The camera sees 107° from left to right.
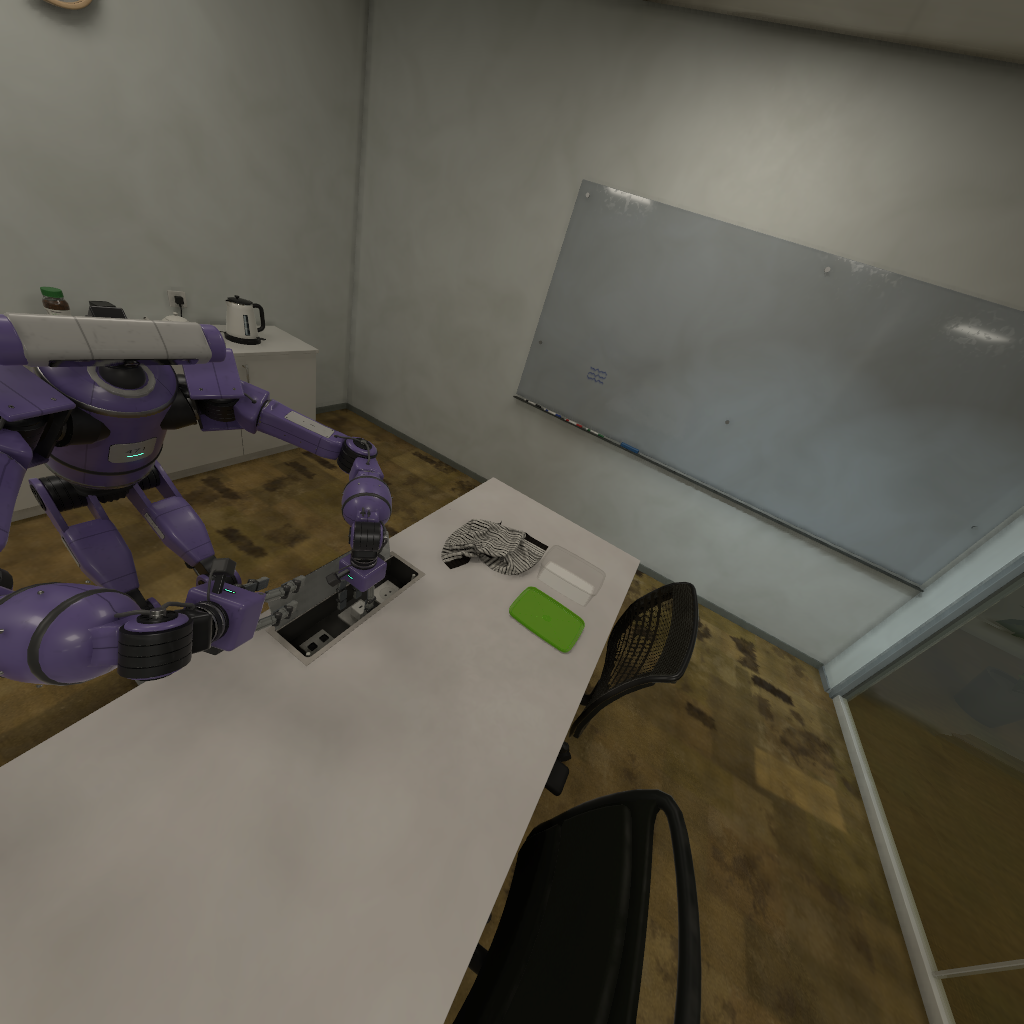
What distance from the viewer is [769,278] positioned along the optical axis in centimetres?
190.0

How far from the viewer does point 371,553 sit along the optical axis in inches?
36.40

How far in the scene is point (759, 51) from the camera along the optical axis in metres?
1.636

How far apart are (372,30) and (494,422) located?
7.828 ft

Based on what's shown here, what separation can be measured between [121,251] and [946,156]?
3706mm

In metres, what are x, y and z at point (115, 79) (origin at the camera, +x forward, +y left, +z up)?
(1.613, 1.690, 1.843)

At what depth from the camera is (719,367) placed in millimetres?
2140

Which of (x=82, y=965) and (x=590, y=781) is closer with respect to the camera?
(x=82, y=965)

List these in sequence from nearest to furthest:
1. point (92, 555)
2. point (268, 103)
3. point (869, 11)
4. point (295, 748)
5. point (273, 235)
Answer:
1. point (295, 748)
2. point (92, 555)
3. point (869, 11)
4. point (268, 103)
5. point (273, 235)

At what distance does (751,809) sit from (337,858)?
1.845 metres

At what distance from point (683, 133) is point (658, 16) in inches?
18.34

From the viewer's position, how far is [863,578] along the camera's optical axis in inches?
88.09

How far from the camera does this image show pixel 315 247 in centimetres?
263.3

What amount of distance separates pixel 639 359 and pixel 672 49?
4.363 ft

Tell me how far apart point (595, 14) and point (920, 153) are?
159.1 cm

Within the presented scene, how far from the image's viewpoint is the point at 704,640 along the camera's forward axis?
245.2cm

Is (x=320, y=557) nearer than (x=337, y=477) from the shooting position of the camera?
Yes

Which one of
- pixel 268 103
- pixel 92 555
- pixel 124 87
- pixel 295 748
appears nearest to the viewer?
pixel 295 748

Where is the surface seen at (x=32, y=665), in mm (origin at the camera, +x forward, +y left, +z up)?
(439, 556, -178)

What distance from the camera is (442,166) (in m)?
2.381

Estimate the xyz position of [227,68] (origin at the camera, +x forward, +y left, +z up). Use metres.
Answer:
(1.868, 1.404, 2.189)

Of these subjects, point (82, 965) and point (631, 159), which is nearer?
point (82, 965)

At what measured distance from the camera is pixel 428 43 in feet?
7.085
